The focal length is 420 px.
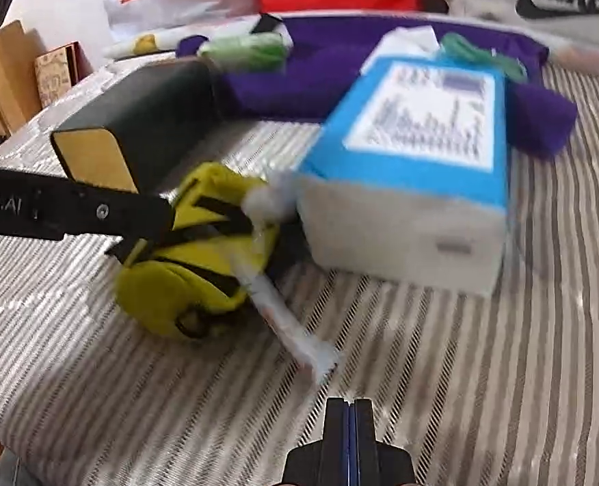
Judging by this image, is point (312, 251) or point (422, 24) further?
point (422, 24)

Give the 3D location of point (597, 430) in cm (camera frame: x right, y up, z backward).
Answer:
(12.1, -7.3, -12.6)

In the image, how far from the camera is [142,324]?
0.200m

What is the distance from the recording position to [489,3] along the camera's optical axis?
0.413m

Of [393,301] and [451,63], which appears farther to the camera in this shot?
[451,63]

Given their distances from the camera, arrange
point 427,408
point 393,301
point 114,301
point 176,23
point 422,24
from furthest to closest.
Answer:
point 176,23 → point 422,24 → point 114,301 → point 393,301 → point 427,408

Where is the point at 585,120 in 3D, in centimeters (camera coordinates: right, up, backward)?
(24.9, 12.0, -30.3)

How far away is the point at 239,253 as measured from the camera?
20.6 cm

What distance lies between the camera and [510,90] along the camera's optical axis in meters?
0.245

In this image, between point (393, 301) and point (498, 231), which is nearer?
point (498, 231)

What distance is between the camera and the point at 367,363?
171 mm

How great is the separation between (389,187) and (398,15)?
37.5 cm

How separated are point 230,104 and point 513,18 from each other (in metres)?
0.348

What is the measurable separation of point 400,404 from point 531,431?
5.5 centimetres

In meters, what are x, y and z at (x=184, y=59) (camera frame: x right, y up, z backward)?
(-0.098, 0.156, -0.322)

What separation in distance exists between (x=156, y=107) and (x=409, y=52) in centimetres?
19.8

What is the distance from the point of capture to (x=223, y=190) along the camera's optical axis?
235 millimetres

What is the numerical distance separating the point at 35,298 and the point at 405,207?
232mm

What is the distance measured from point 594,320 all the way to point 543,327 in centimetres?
3.0

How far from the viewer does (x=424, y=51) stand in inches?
12.03

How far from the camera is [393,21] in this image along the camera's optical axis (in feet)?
1.411

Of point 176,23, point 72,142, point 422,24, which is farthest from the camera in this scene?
point 176,23

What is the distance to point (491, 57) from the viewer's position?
242 mm
